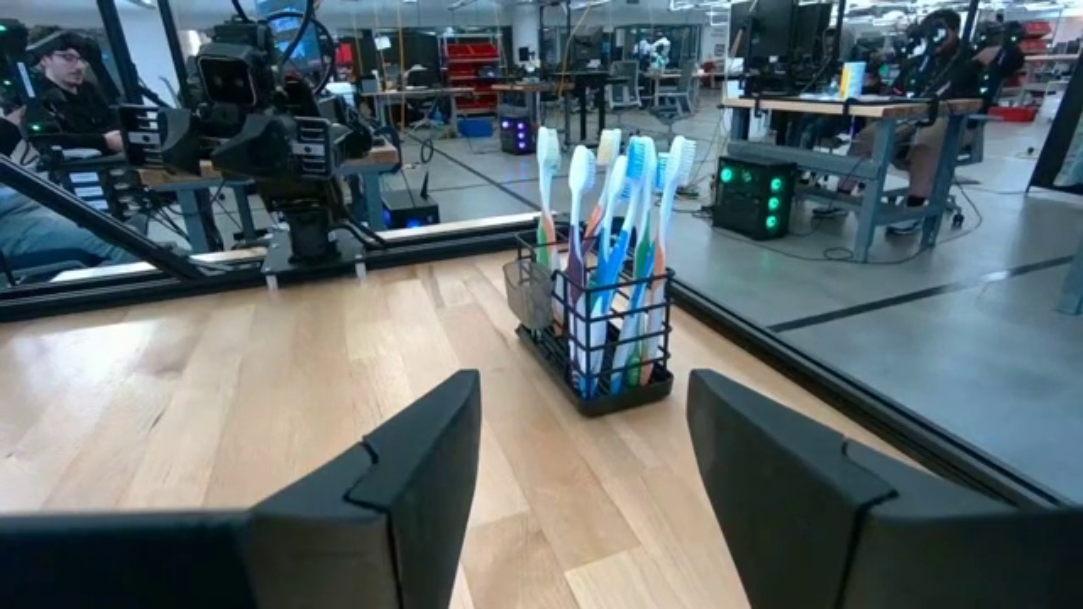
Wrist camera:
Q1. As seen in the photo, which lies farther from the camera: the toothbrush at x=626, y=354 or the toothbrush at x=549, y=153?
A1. The toothbrush at x=549, y=153.

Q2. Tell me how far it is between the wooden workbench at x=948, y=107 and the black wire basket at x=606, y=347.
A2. 3.503 meters.

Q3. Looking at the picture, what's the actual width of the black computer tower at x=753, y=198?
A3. 0.466 meters.

